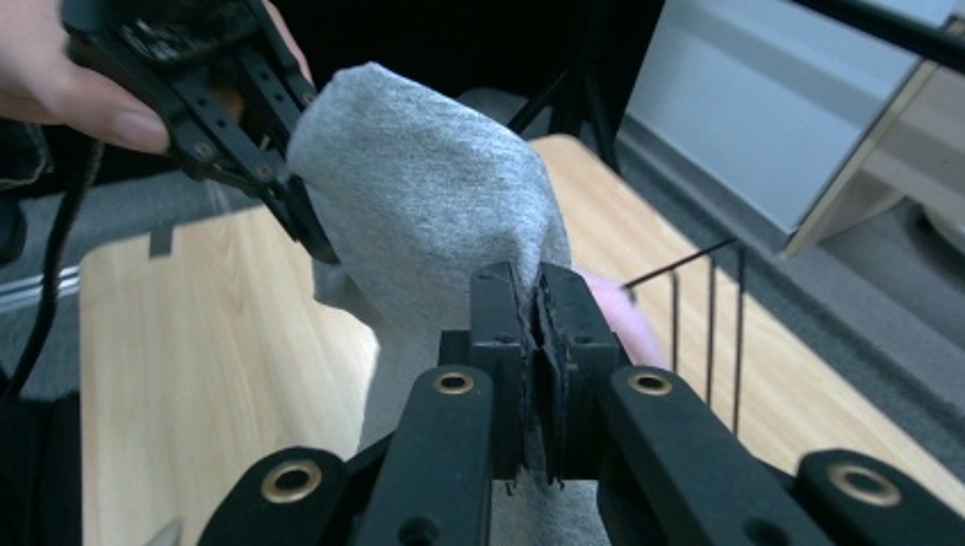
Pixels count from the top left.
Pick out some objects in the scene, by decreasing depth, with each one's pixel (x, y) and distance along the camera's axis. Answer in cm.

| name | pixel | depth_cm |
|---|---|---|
| white cabinet | [770, 98] | 133.3 |
| black wire basket | [695, 303] | 50.6 |

